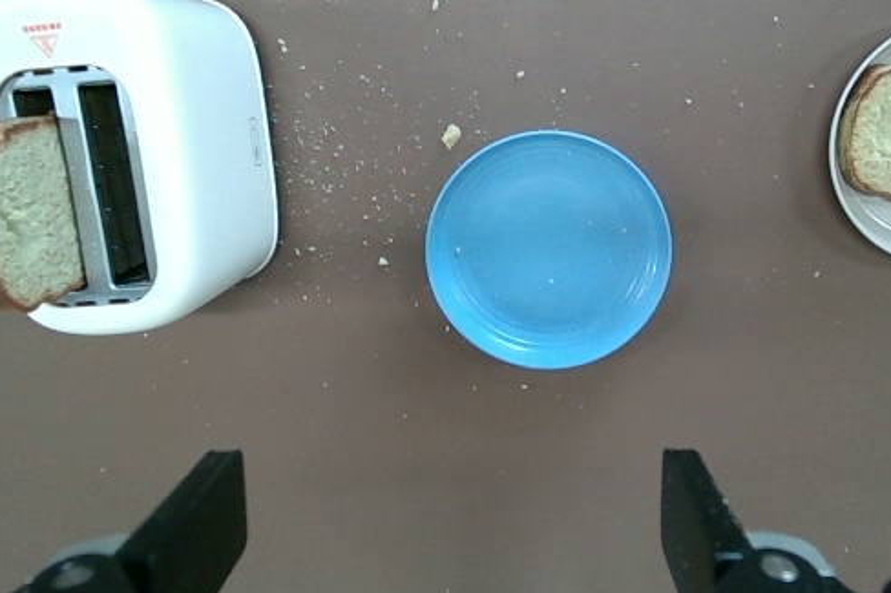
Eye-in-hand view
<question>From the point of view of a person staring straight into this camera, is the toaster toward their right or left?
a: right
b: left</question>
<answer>a</answer>
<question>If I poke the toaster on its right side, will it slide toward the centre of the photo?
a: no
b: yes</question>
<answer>a</answer>
